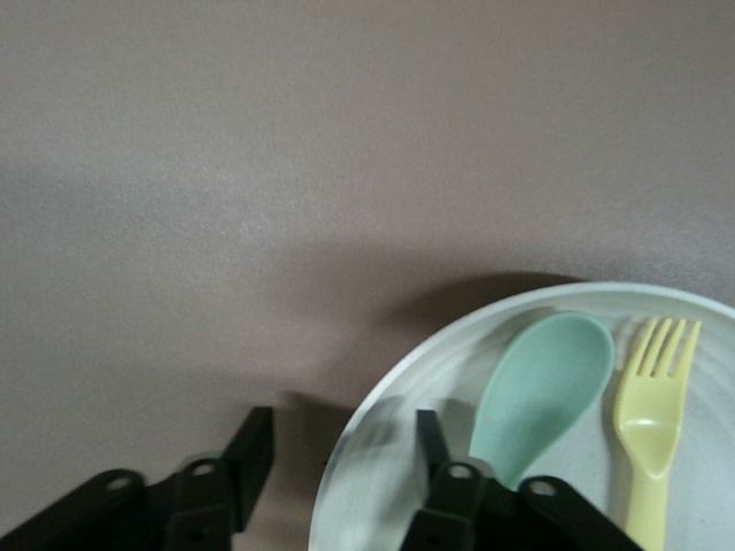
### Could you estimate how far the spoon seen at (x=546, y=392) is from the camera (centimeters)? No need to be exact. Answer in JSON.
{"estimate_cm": 17}

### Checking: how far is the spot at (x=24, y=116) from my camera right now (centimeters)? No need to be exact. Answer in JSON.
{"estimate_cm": 17}

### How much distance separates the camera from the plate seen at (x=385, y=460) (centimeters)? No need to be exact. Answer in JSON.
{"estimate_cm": 17}

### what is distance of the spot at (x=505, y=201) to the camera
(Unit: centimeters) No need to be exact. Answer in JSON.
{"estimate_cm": 17}

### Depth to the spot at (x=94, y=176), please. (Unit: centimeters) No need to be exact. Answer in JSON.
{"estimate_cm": 17}

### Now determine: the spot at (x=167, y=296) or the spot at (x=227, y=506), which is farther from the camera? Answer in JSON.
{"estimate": "spot at (x=167, y=296)"}

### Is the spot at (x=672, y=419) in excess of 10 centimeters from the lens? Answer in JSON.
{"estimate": true}

